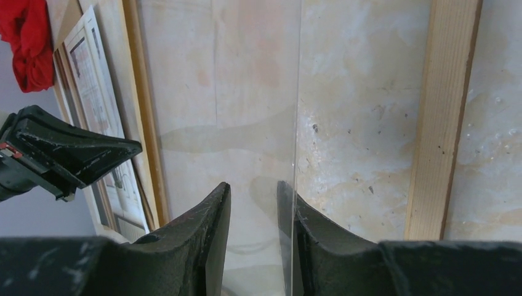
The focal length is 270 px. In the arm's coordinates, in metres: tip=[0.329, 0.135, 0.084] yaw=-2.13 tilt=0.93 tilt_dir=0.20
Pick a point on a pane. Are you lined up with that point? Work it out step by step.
Pane: at (221, 44)
Where the gripper would land if it went straight down: (317, 160)
Gap right in the image: about -0.098 m
Gap up in the image: about 0.089 m
Image right, in the arm's axes = (cos(yaw), sin(yaw)) = (cos(-2.13), sin(-2.13)) = (-0.531, -0.848)
Image up, in the arm's axes = (-sin(yaw), cos(yaw)) = (0.848, -0.531)
Move = gap right * image right + gap up * image up = -0.098 * (-0.531, -0.848) + 0.089 * (0.848, -0.531) = (0.128, 0.036) m
Target = tip + move = (0.329, 0.135) + (0.128, 0.036) = (0.457, 0.171) m
Length of the move = sqrt(0.128^2 + 0.036^2) = 0.133 m
Lined up (within 0.02 m)? 0.133 >= 0.02, so no
